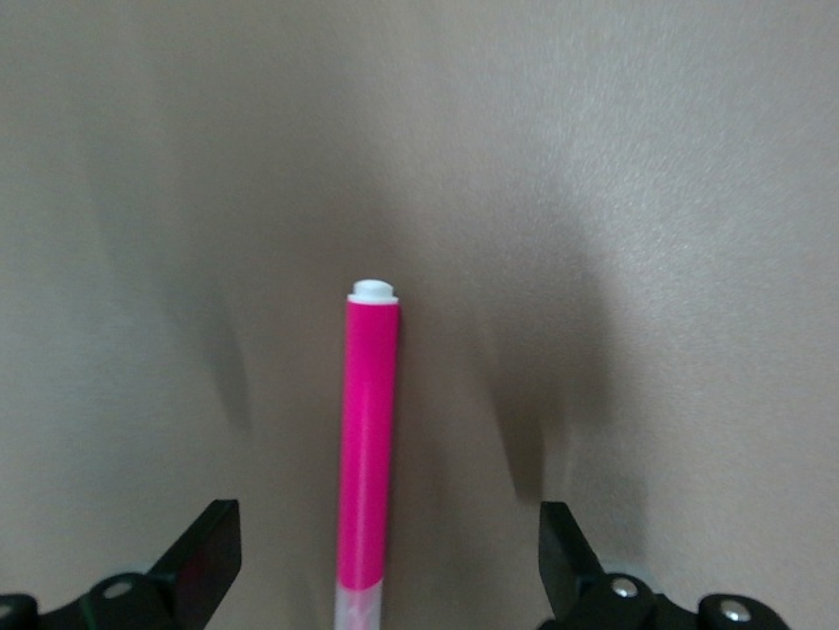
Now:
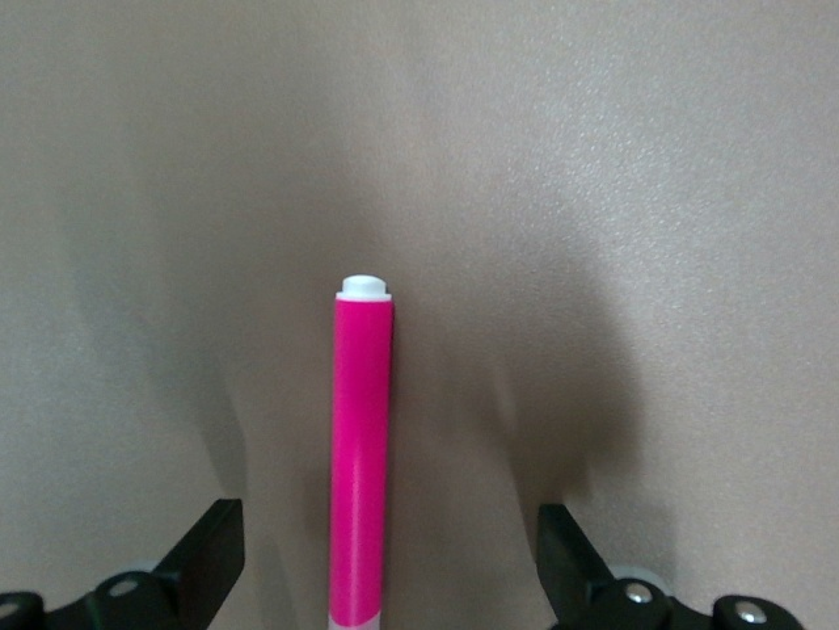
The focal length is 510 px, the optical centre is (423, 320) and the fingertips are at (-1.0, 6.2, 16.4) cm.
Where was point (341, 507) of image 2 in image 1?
[349, 489]
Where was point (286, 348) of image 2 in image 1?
[302, 340]
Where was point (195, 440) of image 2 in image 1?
[218, 423]
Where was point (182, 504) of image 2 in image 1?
[205, 480]
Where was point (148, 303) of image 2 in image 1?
[178, 298]
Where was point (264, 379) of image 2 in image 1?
[281, 368]
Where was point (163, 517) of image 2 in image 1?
[187, 491]
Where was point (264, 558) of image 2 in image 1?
[277, 530]
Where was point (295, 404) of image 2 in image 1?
[309, 392]
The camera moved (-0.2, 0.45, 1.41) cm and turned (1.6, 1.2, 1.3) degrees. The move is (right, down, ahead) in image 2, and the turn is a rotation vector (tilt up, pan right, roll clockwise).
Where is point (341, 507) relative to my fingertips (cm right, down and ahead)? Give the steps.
In image 1: (349, 489)
Lens distortion: small
Corrected for the turn = (349, 489) rotated by (-1.6, -1.2, -1.3) degrees = (341, 507)
Shift in x = 341 - 341 = 0 px, too small to triangulate
Depth ≈ 13.4 cm
Right of the camera = (x - centre x) * depth / focal length = (341 - 423) * 13.4 / 510 = -2.2 cm
Down from the camera = (y - centre y) * depth / focal length = (507 - 320) * 13.4 / 510 = 4.9 cm
Offset = (right, down, depth) - fingertips = (-2.2, 4.9, 13.4) - (-1.0, 6.2, 16.4) = (-1.2, -1.3, -3.0) cm
Between the fingers? maybe
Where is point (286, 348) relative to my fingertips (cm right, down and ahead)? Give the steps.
In image 1: (302, 340)
Lens distortion: small, but there's too little parallax to triangulate reliably
Depth ≈ 14.4 cm
Right of the camera = (x - centre x) * depth / focal length = (286 - 423) * 14.4 / 510 = -3.9 cm
Down from the camera = (y - centre y) * depth / focal length = (348 - 320) * 14.4 / 510 = 0.8 cm
Offset = (right, down, depth) - fingertips = (-3.9, 0.8, 14.4) - (-1.0, 6.2, 16.4) = (-2.9, -5.4, -2.0) cm
Between the fingers? no
